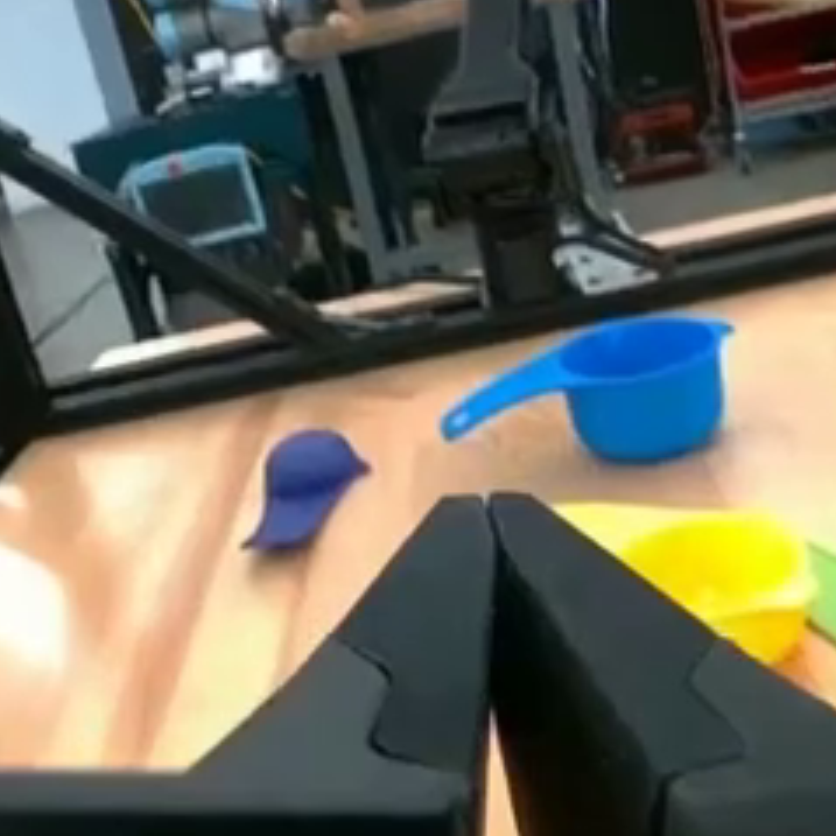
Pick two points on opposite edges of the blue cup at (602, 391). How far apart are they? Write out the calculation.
Real size ≈ 11.3 cm
Edge pixels: (480, 391), (722, 391)
Size in pixels = 722 - 480 = 242 px
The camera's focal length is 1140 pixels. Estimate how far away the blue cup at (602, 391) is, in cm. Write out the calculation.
Depth = focal length · real size / size in pixels = 1140 · 11.3 / 242 = 53.2 cm
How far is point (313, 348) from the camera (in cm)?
76.0
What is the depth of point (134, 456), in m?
0.71
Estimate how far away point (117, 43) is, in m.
4.98
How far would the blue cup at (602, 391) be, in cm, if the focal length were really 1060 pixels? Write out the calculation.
Depth = focal length · real size / size in pixels = 1060 · 11.3 / 242 = 49.5 cm
